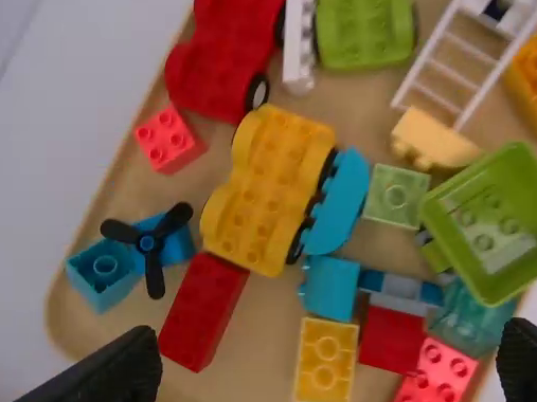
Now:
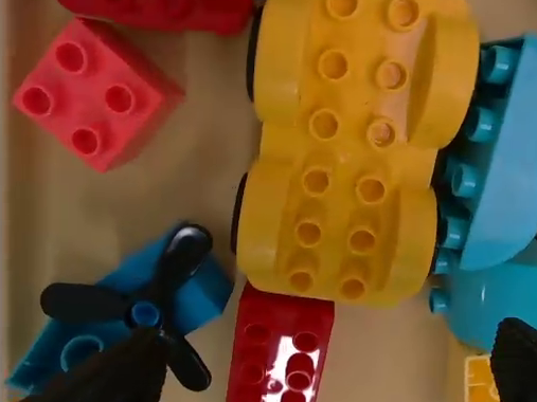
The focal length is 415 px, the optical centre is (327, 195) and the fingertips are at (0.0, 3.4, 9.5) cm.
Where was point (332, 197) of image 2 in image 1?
[255, 206]
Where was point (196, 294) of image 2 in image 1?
[175, 244]
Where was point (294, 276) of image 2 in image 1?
[225, 242]
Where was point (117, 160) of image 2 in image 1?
[164, 167]
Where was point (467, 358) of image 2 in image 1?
[304, 318]
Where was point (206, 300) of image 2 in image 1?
[179, 250]
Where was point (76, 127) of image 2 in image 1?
[154, 147]
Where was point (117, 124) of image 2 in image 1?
[170, 150]
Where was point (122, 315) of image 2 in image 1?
[135, 241]
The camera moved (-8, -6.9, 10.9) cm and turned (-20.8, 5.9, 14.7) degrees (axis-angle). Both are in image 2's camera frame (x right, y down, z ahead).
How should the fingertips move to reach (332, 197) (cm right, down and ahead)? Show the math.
Match in image 1: (255, 206)
Lens distortion: small
Corrected for the turn = (255, 206) rotated by (20.8, -5.9, -14.7) degrees = (190, 76)
Disparity in x = 190 - 332 = -142 px
Pixels from centre = 190 - 327 = -137 px
Depth = (focal length × move right - pixels from centre × move ahead) / disparity = (415 × (-8) - (-137) × 10.9) / (-142) = (-3320 - (-1493.3)) / (-142) = -1826.7 / (-142) = 12.9 cm
Right of the camera = (x - centre x) × depth / focal length = (332 - 327) × 12.9 / 415 = 0.2 cm
Down from the camera = (y - centre y) × depth / focal length = (197 - 195) × 12.9 / 415 = 0.1 cm
Offset = (right, down, depth) - fingertips = (0.2, 0.1, 12.9) - (0.0, 3.4, 9.5) = (0.2, -3.3, 3.4) cm
Would the fingertips close on that exact spot? no
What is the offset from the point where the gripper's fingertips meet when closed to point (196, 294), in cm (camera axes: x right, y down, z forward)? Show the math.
Match in image 1: (175, 244)
Lens distortion: small
Corrected for the turn = (175, 244) rotated by (20.8, -5.9, -14.7) degrees = (122, 137)
Disparity in y = 137 - 294 = -157 px
Pixels from centre = 137 - 195 = -58 px
Depth = (focal length × move down - pixels from centre × move ahead) / disparity = (415 × (-6.9) - (-58) × 10.9) / (-157) = (-2863.5 - (-632.2)) / (-157) = -2231.3 / (-157) = 14.2 cm
Right of the camera = (x - centre x) × depth / focal length = (196 - 327) × 14.2 / 415 = -4.5 cm
Down from the camera = (y - centre y) × depth / focal length = (294 - 195) × 14.2 / 415 = 3.4 cm
Offset = (right, down, depth) - fingertips = (-4.5, 3.4, 14.2) - (0.0, 3.4, 9.5) = (-4.5, 0.0, 4.7) cm
Would the fingertips close on that exact spot? no
